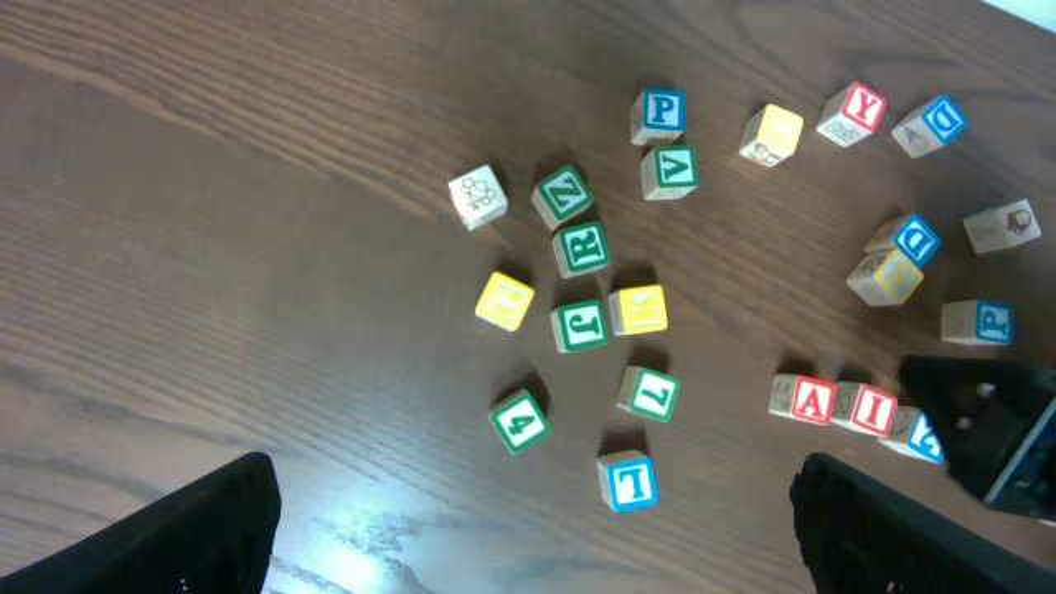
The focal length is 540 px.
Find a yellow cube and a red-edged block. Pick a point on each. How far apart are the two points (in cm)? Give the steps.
Yellow cube: pixel (507, 296), depth ≈ 35.1 cm
Red-edged block: pixel (867, 406), depth ≈ 37.1 cm
Gap in the image plane ≈ 26.2 cm
Depth gap = 37.1 - 35.1 = 2.0 cm
Total distance = √(gap in the image plane² + depth gap²) = √(26.2² + 2.0²) = 26.3 cm
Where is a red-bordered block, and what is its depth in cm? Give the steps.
Position in the image: (815, 393)
Edge pixels: (810, 421), (817, 380)
Size in pixels = √((817 - 810)² + (421 - 380)²) = 42 px
Real size ≈ 2.8 cm
Depth = focal length × real size / size in pixels = 540 × 2.8 / 42 = 36.0 cm
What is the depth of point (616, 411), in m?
0.382
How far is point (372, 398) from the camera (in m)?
0.363
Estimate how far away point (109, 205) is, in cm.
35.7
